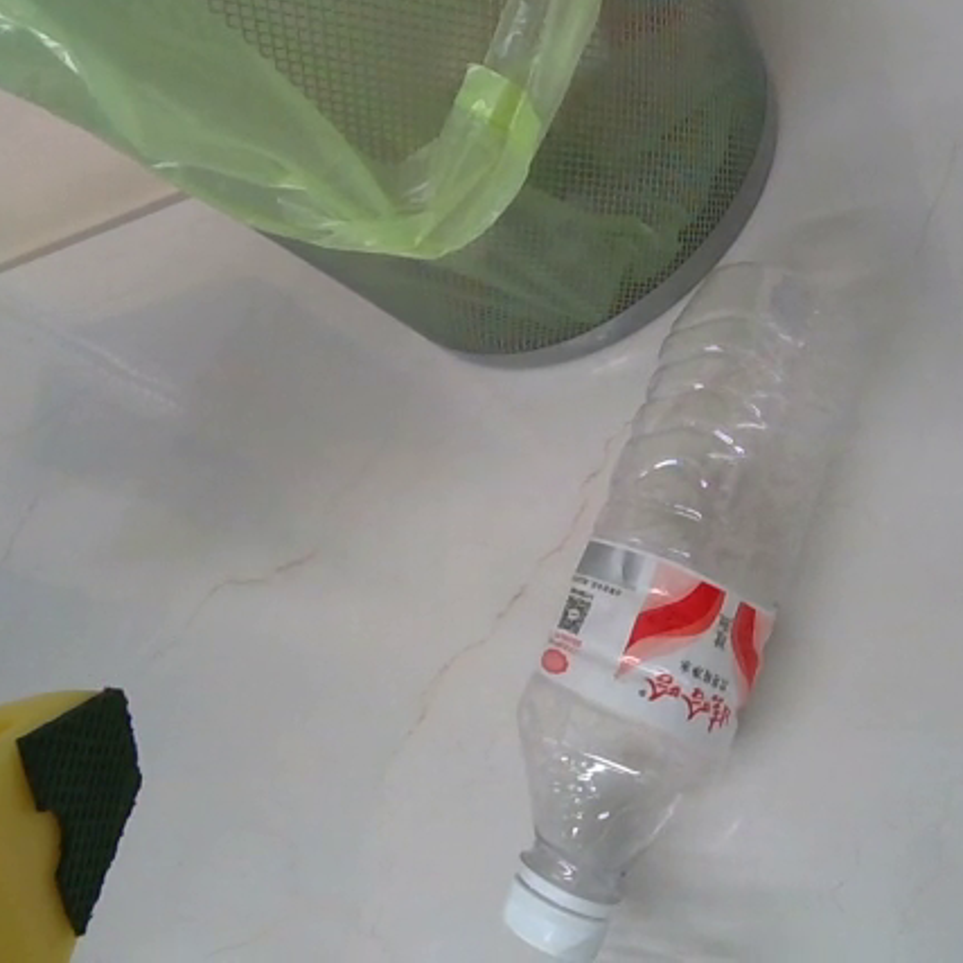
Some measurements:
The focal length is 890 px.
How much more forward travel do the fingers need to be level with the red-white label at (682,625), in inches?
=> 5.4 inches
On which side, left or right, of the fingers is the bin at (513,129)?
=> left
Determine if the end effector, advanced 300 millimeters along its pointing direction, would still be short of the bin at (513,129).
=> nope
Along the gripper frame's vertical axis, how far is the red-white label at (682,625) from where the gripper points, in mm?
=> down: 98 millimeters
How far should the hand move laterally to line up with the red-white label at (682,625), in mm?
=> right: 35 millimeters
